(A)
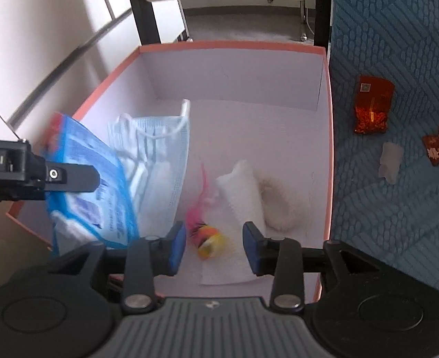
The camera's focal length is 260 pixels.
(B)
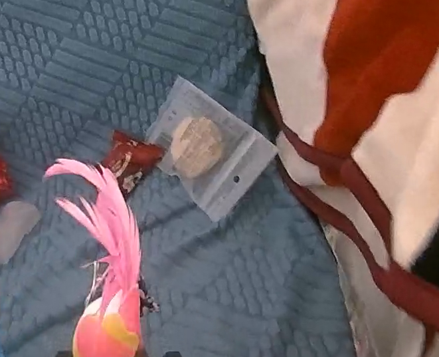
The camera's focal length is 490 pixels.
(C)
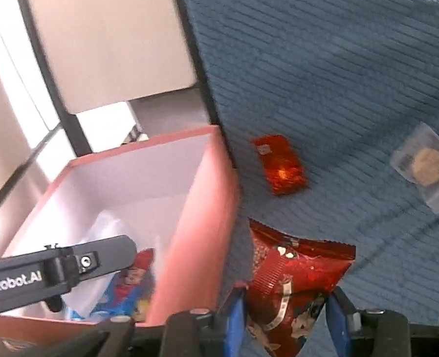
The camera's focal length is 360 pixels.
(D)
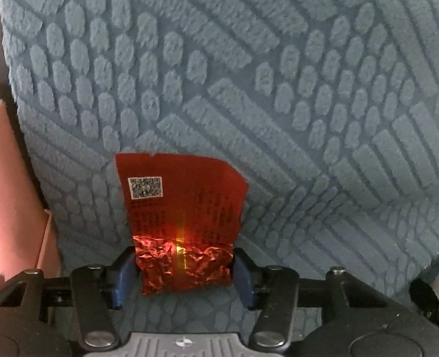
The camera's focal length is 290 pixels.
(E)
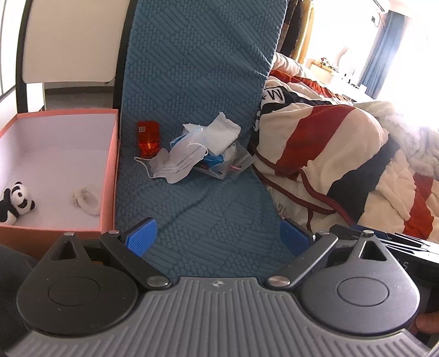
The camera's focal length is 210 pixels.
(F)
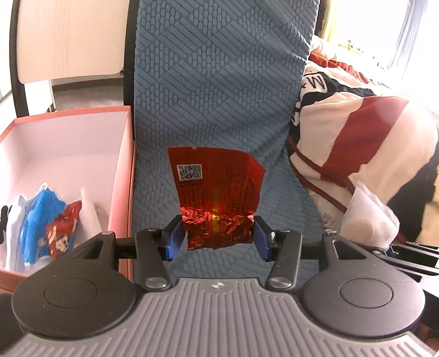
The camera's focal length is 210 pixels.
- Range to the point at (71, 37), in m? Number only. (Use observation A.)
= 0.396
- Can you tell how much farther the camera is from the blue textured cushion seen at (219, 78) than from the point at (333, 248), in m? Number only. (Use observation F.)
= 0.290
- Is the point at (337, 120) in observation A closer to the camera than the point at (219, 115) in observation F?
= yes
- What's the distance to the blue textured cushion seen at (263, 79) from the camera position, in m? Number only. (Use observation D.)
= 0.091
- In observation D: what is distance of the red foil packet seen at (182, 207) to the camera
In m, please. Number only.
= 0.122
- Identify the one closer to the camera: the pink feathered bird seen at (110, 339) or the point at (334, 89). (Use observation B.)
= pink feathered bird seen at (110, 339)
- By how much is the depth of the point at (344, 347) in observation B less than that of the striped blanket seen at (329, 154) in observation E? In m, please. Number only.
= 0.085
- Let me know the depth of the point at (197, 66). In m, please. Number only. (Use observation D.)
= 0.086
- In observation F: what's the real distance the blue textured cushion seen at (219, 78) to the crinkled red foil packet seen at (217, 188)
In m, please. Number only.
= 0.313
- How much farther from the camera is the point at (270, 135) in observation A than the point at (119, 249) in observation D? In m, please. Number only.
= 0.222
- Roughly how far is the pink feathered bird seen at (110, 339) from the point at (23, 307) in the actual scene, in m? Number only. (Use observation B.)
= 0.238
